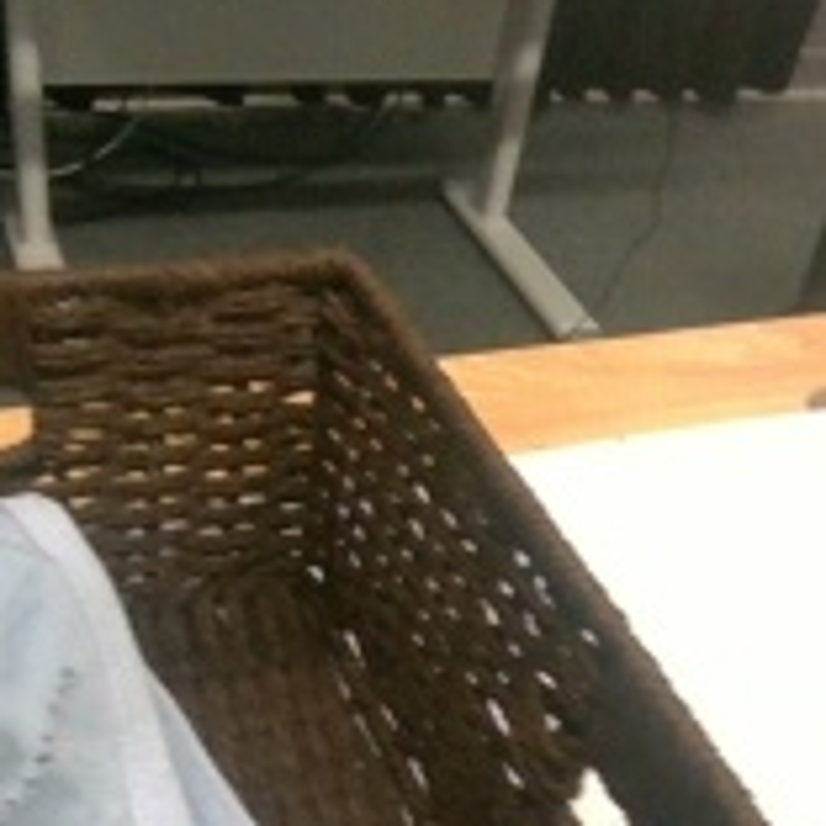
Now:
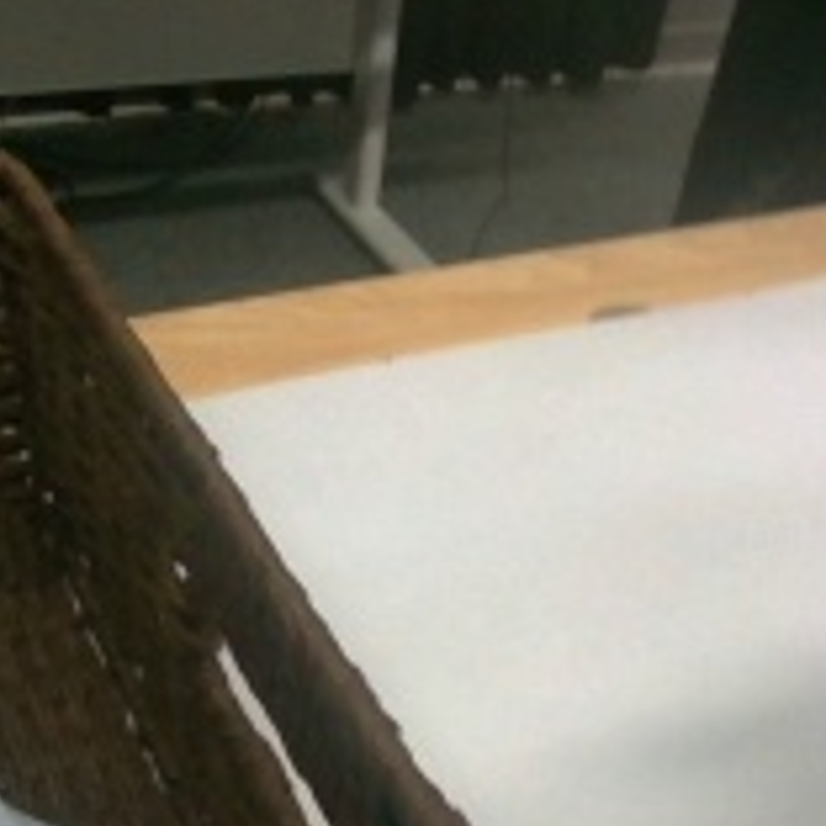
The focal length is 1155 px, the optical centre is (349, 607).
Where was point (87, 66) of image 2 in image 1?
[233, 59]
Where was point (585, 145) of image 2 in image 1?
[714, 167]
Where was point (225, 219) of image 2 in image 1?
[351, 220]
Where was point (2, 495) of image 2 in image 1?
[270, 567]
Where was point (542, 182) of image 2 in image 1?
[670, 203]
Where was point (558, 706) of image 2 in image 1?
out of view
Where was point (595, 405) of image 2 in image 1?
out of view
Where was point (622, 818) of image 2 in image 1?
out of view
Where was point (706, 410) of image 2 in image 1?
out of view
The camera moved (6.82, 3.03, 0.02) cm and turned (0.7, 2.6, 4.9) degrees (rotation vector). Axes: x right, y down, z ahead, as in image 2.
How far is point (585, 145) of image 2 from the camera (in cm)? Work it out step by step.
In image 1: (714, 167)
Lens distortion: small
With the camera's turn undone = (714, 167) rotated by (-0.7, -2.6, -4.9) degrees = (618, 162)
Parallax in x = 618 - 585 = 33 px
Pixels from centre = 618 - 349 = 269 px
Depth = (focal length * move right - pixels from centre * move ahead) / parallax = (1155 * 6.82 - 269 * 0.02) / 33 = (7877.1 - 5.38) / 33 = 7871.72 / 33 = 238.5 cm
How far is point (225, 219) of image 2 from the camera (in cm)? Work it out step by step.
In image 1: (351, 220)
Lens distortion: small
With the camera's turn undone = (351, 220) rotated by (-0.7, -2.6, -4.9) degrees = (266, 238)
Parallax in x = 266 - 225 = 41 px
Pixels from centre = 266 - 349 = -83 px
Depth = (focal length * move right - pixels from centre * move ahead) / parallax = (1155 * 6.82 - (-83) * 0.02) / 41 = (7877.1 - (-1.66)) / 41 = 7878.76 / 41 = 192.2 cm
